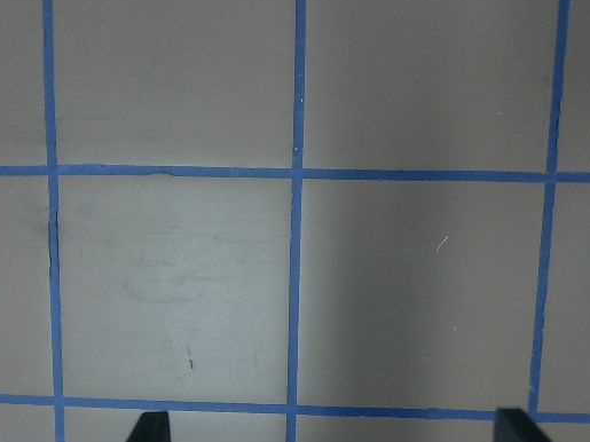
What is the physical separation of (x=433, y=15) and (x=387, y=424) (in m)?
0.400

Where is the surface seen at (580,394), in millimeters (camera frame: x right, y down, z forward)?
(283, 173, 526)

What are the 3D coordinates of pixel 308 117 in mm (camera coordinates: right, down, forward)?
(13, -99, 509)

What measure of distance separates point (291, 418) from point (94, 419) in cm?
20.4

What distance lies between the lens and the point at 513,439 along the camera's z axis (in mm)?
132

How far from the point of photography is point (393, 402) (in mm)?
532

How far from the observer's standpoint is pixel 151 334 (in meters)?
0.533

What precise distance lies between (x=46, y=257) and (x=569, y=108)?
52.8 centimetres

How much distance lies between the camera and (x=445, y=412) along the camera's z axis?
1.745 ft

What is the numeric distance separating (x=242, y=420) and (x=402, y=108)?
13.78 inches

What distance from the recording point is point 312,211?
0.517m

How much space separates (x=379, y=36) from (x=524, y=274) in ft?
0.877

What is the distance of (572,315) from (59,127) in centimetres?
53.4

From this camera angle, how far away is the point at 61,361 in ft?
1.766

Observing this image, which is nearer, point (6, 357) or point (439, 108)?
point (439, 108)

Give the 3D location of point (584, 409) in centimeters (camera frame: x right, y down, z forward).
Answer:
(28.9, 18.8, 52.7)

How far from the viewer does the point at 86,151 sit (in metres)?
0.518

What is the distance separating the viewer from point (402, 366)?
0.528m

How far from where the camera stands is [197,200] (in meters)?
0.519
